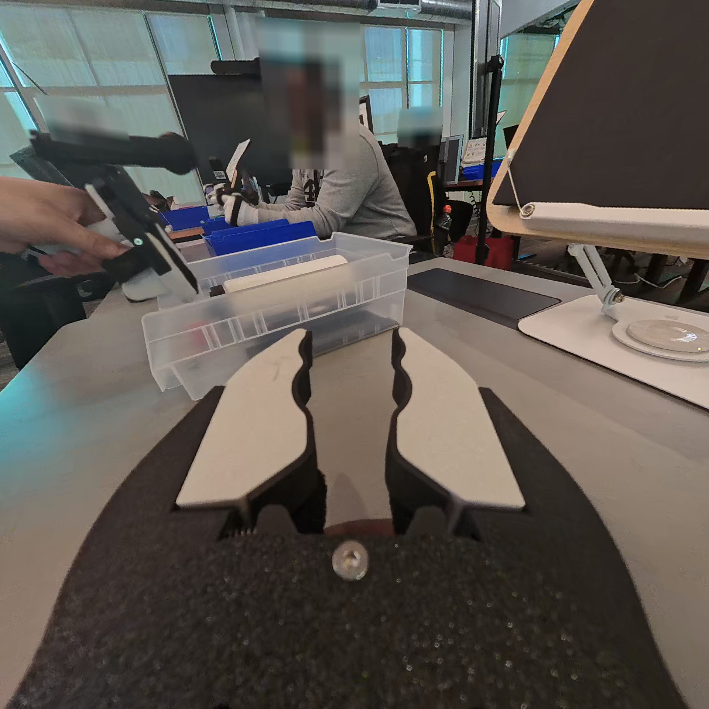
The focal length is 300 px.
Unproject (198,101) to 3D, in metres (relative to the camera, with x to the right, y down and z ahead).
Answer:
(-1.517, -2.457, 2.892)

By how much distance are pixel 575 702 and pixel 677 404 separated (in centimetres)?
29.3

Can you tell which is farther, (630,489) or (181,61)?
(181,61)

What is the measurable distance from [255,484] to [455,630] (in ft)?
0.143

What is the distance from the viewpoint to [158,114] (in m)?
3.870

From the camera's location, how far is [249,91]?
118.80 inches

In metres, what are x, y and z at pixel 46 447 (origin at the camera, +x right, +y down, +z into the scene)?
(-0.282, 0.086, 0.273)

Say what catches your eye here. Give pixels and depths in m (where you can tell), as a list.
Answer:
- dark mat [479,291]: 0.471 m
- tilted board [613,115]: 0.230 m
- bin [276,330]

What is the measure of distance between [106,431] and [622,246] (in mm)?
469

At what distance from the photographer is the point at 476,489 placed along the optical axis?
0.211 feet

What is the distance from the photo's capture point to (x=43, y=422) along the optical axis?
308mm

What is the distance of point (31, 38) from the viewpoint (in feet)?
10.513

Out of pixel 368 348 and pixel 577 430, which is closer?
pixel 577 430

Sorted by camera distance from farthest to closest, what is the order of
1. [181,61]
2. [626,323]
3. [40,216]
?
[181,61], [626,323], [40,216]

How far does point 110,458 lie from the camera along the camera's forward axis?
0.826 ft

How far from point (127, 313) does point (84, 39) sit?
5141mm

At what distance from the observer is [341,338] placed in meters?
0.361

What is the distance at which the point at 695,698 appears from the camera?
0.358 ft
